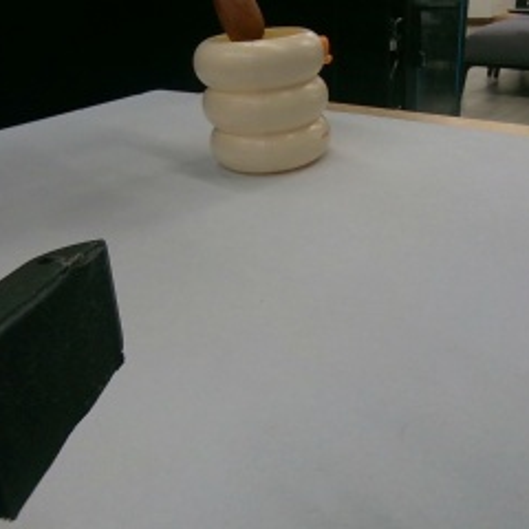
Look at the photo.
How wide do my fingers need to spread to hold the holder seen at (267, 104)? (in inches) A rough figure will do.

Looks like 4 inches.

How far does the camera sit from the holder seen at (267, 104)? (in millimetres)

It's 355 millimetres away.

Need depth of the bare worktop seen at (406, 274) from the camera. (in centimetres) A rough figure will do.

25 centimetres.

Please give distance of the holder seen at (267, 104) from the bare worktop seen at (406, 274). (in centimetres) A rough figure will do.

Approximately 18 centimetres.

